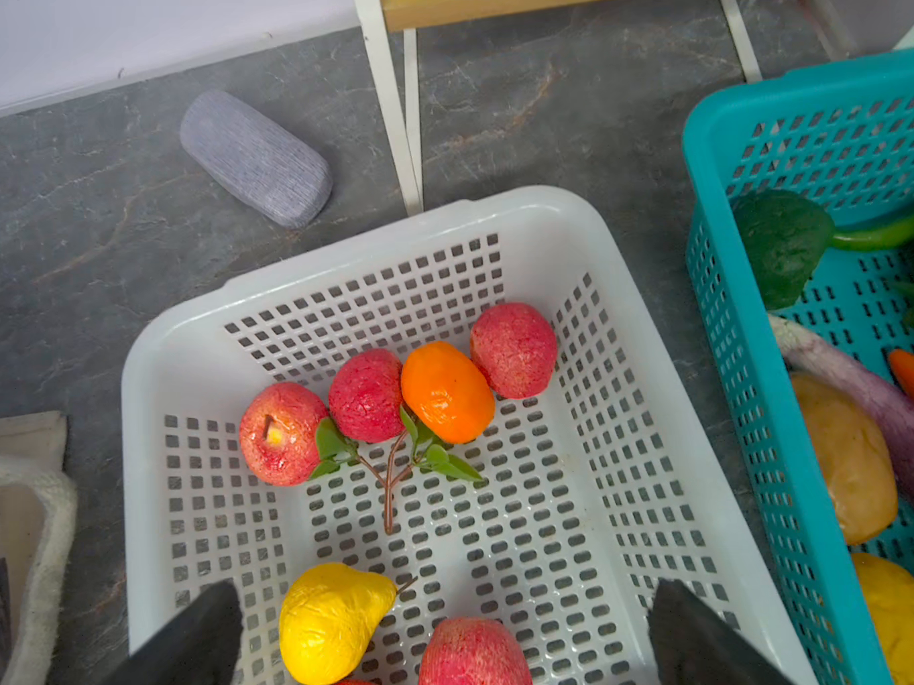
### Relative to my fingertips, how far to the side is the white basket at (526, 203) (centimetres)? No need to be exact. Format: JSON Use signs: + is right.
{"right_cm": 5}

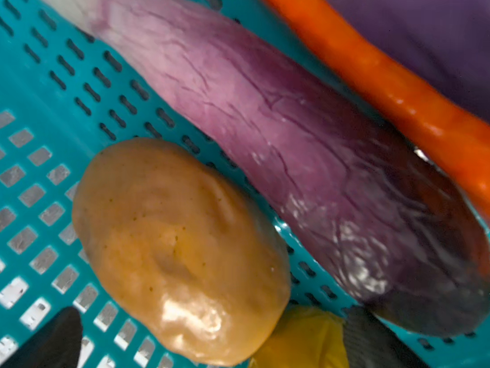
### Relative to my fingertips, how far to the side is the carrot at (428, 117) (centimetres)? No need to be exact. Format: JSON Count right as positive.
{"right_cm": 5}

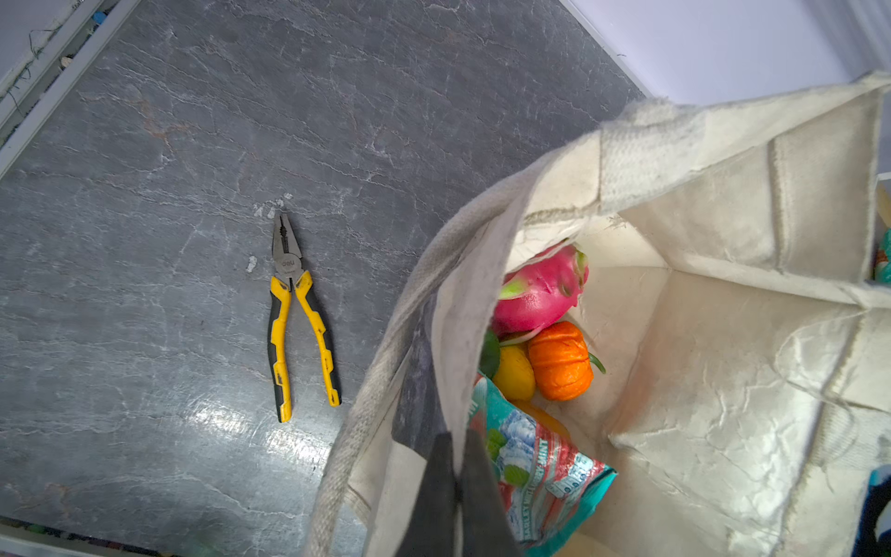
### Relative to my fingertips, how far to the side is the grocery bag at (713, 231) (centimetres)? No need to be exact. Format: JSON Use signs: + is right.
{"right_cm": 15}

